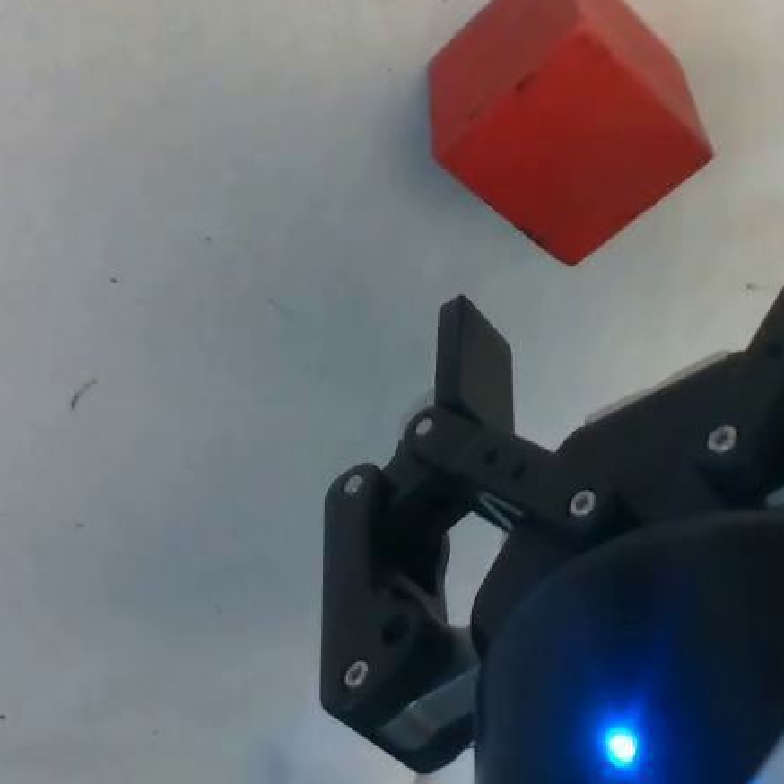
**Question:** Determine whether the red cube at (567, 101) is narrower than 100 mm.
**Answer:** Yes

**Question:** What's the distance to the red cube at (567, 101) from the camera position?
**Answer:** 25.0 cm, roughly.

